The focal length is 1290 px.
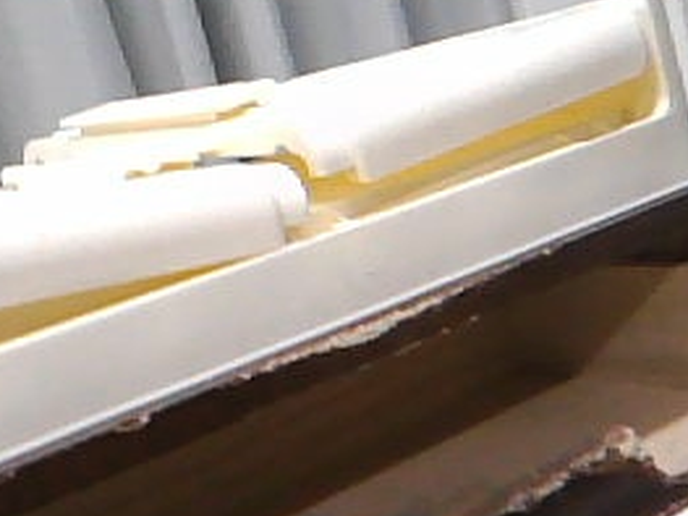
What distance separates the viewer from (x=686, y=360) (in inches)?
19.25

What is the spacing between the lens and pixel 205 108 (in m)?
0.428

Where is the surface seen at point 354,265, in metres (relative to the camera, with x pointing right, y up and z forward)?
(0.003, -0.002, 0.375)

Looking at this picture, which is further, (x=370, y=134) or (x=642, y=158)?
(x=642, y=158)

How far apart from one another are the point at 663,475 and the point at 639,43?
20.4cm

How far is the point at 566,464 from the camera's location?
26.7cm

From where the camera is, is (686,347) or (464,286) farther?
(686,347)

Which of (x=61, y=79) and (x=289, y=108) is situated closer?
(x=289, y=108)

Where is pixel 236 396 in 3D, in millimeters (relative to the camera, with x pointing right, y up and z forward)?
(-29, -37, 346)

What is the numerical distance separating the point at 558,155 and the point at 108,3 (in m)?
0.575

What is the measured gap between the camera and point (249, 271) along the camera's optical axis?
0.356m

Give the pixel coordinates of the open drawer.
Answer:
(309, 428)

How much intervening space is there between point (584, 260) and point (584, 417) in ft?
0.301

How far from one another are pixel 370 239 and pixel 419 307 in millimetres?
25

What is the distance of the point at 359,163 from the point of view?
379mm

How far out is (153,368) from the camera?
34.0 cm

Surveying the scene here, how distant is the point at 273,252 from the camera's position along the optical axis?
36.1cm

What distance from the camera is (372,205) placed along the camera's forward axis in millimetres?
391
